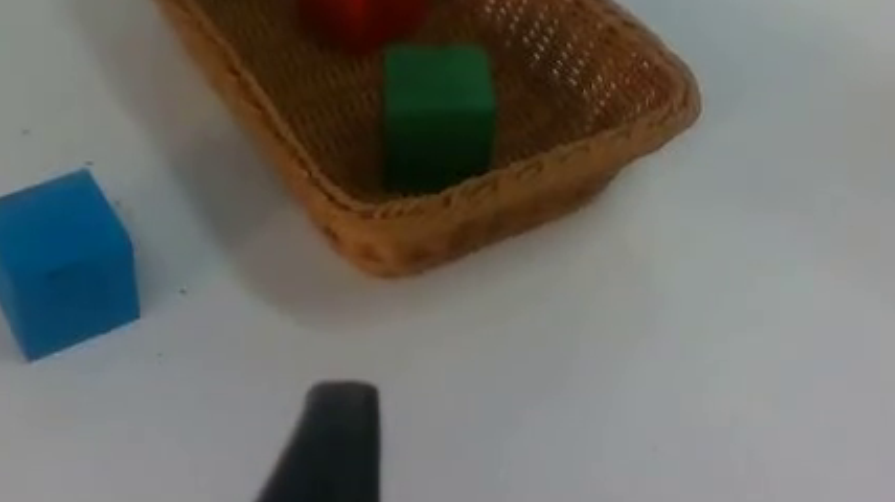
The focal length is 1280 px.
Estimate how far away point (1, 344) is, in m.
0.535
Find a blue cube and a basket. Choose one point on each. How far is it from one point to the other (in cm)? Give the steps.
Blue cube: at (55, 262), depth ≈ 50.5 cm
Basket: at (599, 147), depth ≈ 54.6 cm
Difference in the image plane ≈ 22.6 cm
Depth difference = 54.6 − 50.5 = 4.1 cm
Distance = √(difference in the image plane² + depth difference²) = √(22.6² + 4.1²) = 23.0 cm
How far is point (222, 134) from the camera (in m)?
0.639
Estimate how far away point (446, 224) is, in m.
0.517
